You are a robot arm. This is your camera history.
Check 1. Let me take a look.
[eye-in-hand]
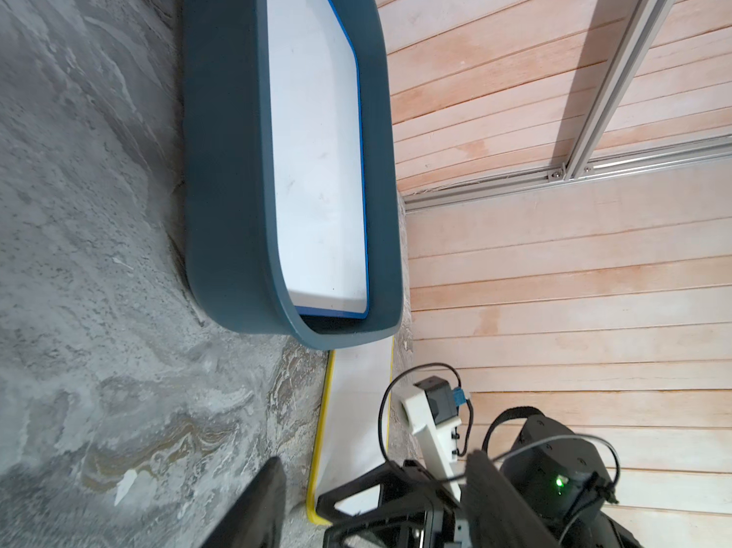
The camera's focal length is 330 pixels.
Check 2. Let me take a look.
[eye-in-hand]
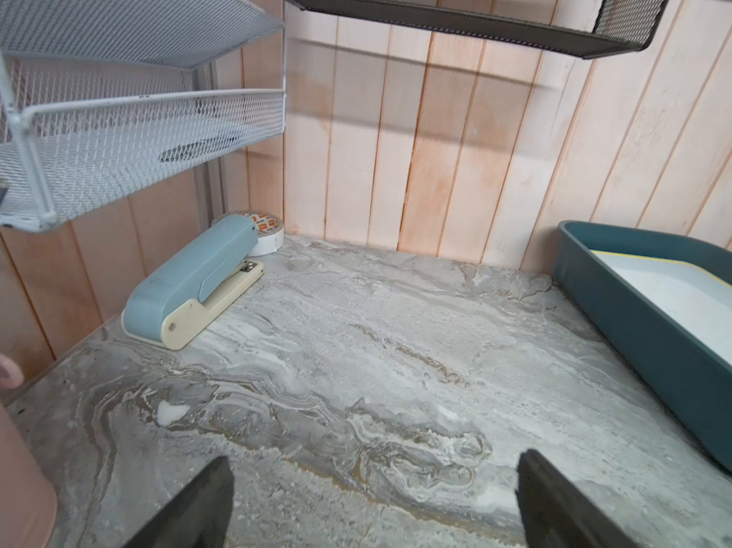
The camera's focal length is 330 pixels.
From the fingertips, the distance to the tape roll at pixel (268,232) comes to 38.6 cm.
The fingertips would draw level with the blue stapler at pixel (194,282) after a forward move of 19.0 cm.
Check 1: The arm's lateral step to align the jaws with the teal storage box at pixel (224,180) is 7.6 cm to the left.
